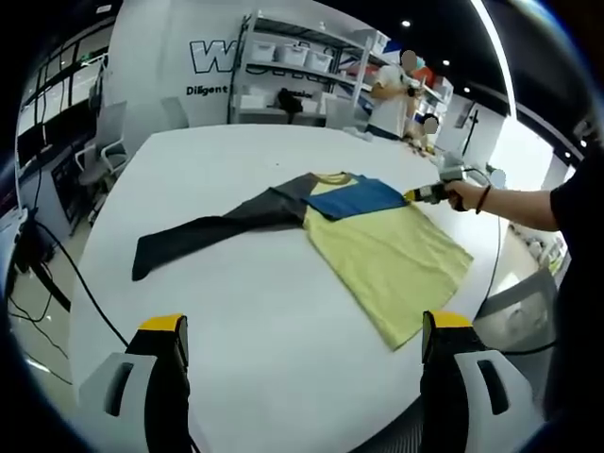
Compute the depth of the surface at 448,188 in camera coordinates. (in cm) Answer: 37.7 cm.
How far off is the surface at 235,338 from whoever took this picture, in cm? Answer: 18.1 cm.
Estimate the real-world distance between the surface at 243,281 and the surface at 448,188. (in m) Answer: 0.464 m.
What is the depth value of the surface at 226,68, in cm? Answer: 174.4 cm.
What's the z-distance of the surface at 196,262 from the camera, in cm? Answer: 24.6 cm.
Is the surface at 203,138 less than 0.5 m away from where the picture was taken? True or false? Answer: False.
